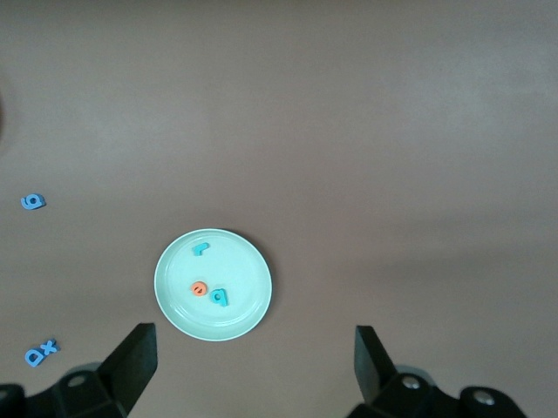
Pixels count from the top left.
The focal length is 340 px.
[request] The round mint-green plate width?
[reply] 19.7 centimeters.
